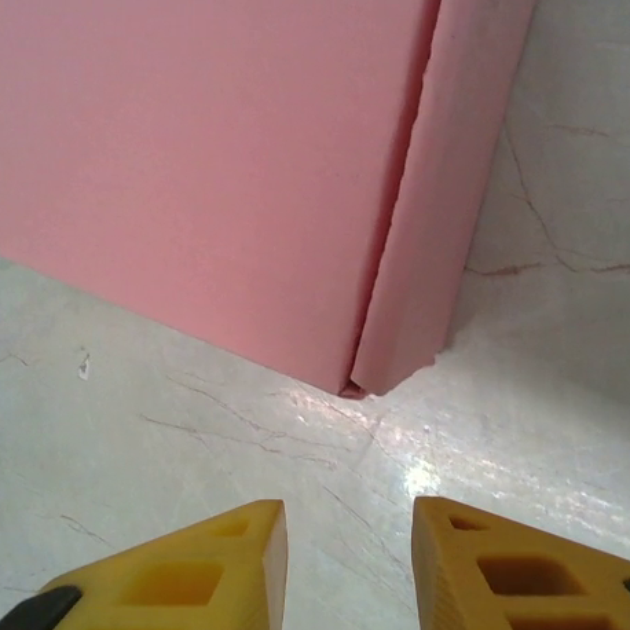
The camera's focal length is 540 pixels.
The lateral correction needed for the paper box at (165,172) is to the left.
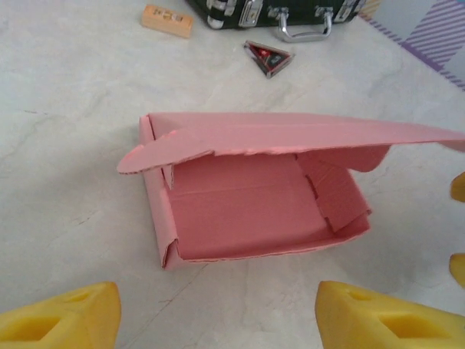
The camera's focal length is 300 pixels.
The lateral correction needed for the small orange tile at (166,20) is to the left.
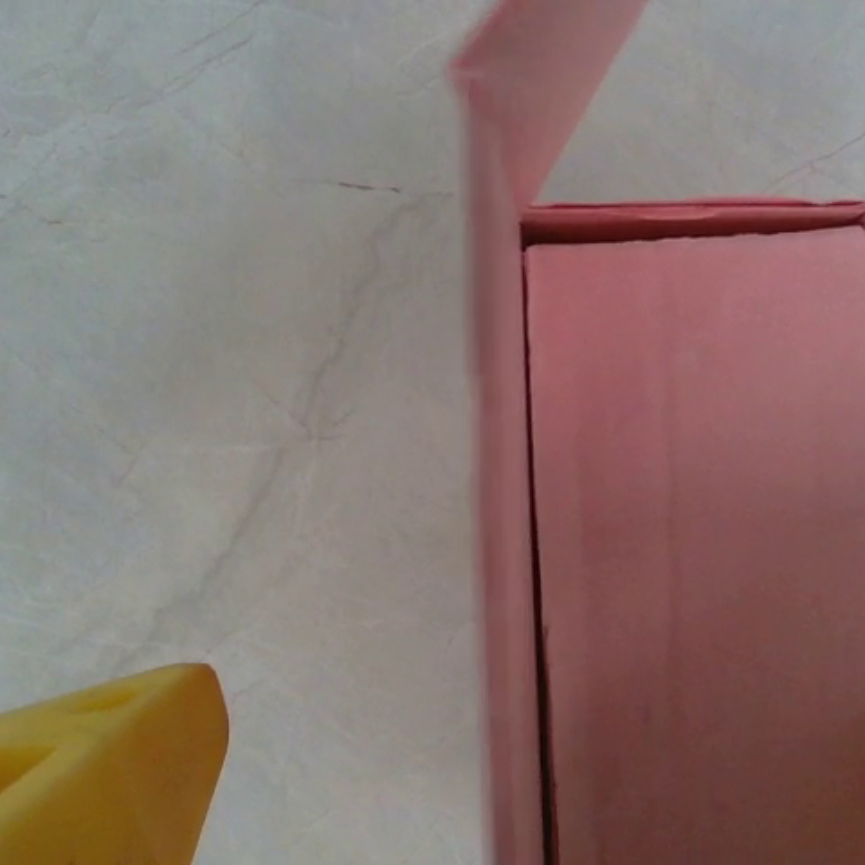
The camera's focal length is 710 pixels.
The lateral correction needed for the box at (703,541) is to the right.
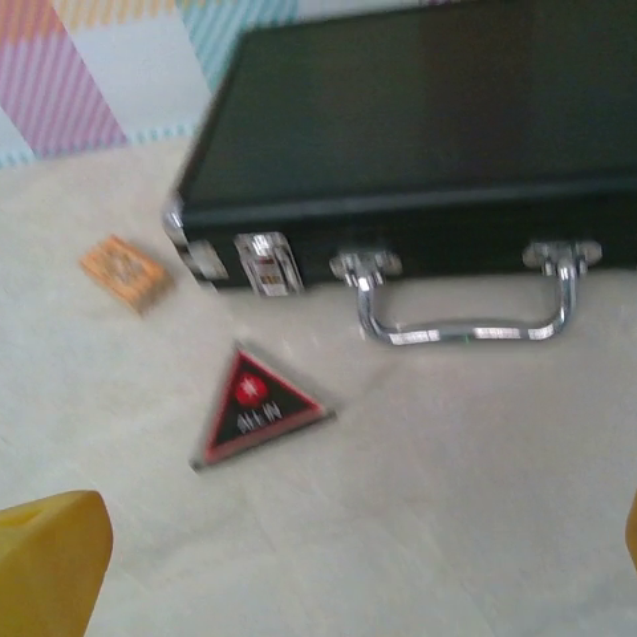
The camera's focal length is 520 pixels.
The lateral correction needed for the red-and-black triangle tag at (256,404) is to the left.
